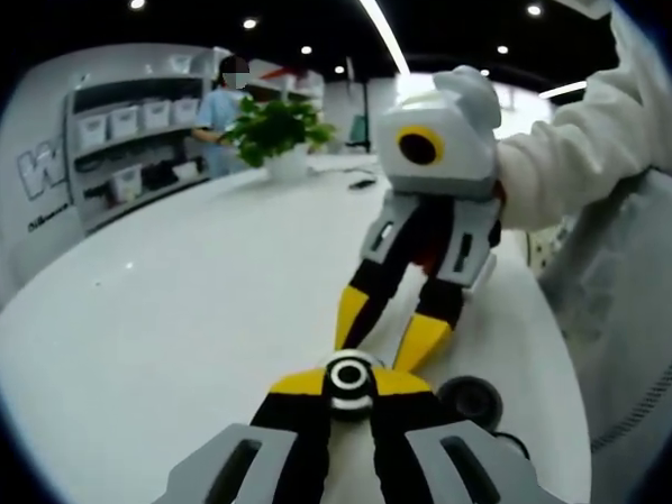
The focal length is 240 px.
- whats closer to the camera the surface at [514, 392] or the surface at [333, 236]
- The surface at [514, 392].
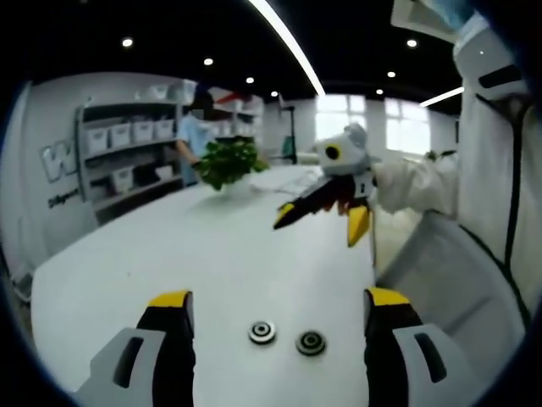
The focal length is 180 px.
- whats closer to the camera the green plant at [224, 162] or the surface at [270, 178]
- The green plant at [224, 162].
